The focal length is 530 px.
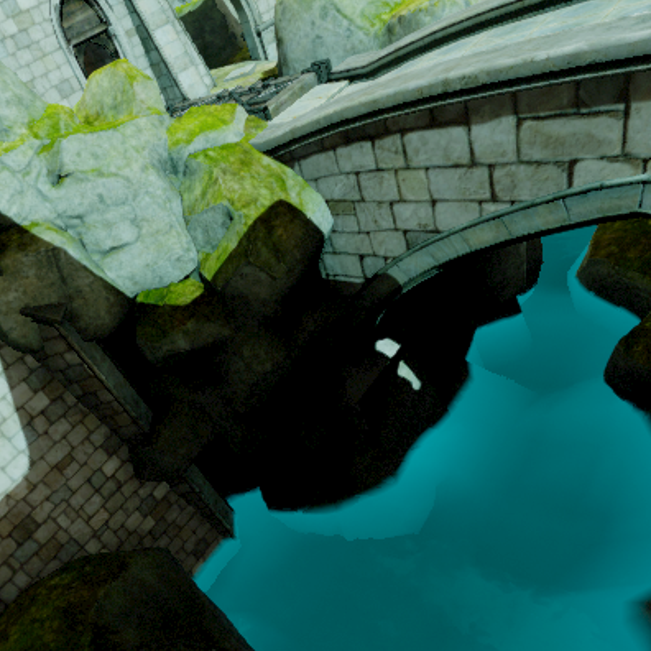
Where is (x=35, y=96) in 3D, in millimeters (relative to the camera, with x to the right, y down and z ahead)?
(-4841, -3786, 8577)

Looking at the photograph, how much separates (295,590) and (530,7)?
1273 cm

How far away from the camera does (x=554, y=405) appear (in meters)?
14.8

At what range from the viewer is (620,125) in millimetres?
6175

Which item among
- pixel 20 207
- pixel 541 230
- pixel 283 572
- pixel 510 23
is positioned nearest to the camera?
pixel 541 230

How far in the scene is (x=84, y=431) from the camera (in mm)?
9313

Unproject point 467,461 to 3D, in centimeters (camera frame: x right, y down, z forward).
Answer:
(354, 351, 1374)

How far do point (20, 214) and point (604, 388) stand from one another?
44.6ft

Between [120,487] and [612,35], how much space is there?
1000cm

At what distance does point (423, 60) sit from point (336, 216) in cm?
301

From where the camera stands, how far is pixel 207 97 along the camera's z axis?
1388 centimetres

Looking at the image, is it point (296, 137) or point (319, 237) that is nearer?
point (296, 137)

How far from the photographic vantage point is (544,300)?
18880mm

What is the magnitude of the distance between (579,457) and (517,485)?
62.0 inches

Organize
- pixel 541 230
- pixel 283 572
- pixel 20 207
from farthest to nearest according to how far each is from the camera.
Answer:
pixel 283 572 → pixel 20 207 → pixel 541 230

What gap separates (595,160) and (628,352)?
7.11 metres

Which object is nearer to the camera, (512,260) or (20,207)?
(20,207)

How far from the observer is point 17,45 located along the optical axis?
11.7 m

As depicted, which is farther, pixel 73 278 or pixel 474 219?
pixel 73 278

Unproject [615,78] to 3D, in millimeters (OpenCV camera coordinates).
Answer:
(2800, -2401, 5944)

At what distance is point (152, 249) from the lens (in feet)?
29.0

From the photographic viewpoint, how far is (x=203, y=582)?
11693 mm

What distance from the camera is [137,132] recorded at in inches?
331
